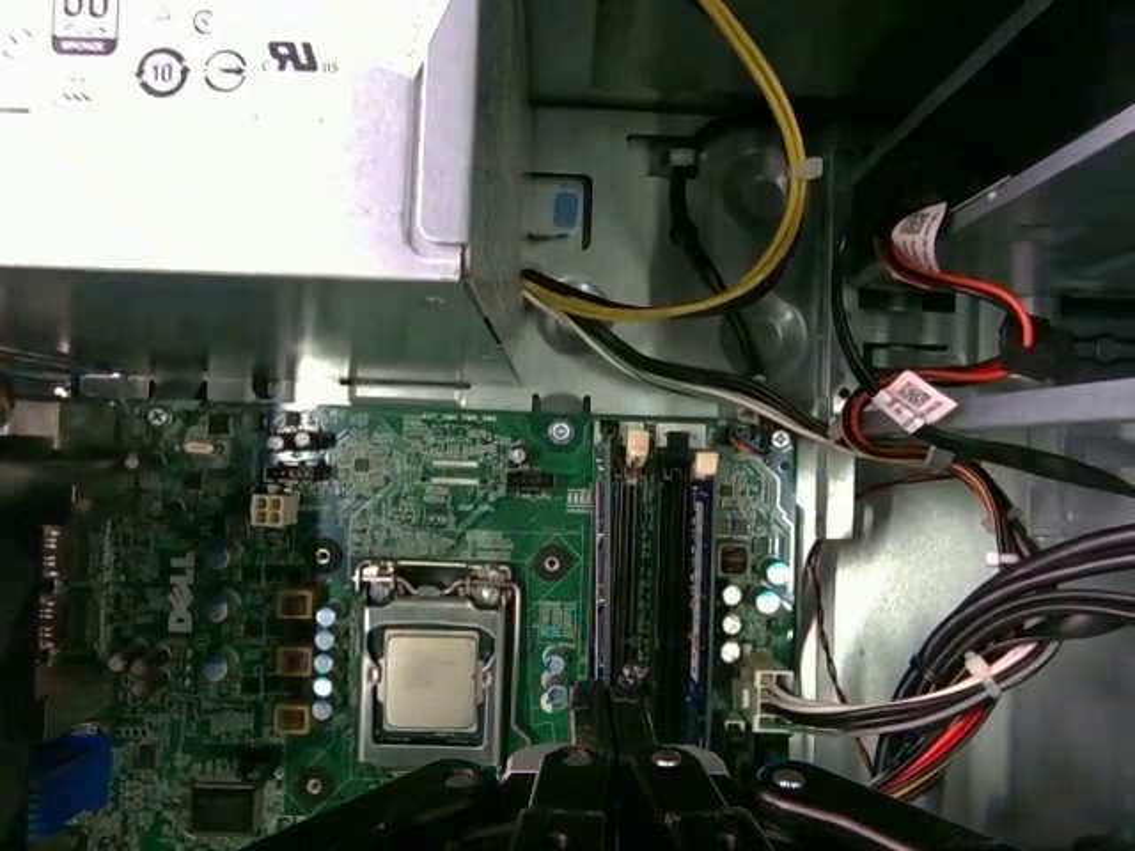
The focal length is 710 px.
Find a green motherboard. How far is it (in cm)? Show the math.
Location: (325, 601)
Opposite edges: (68, 626), (791, 626)
Size in the image = 791 - 68 = 723 px
True size ≈ 23.6 cm
Distance from the camera = focal length × true size / size in the image = 710 × 23.6 / 723 = 23.2 cm
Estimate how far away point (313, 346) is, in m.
0.158
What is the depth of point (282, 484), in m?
0.229
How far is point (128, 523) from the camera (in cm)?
23.0
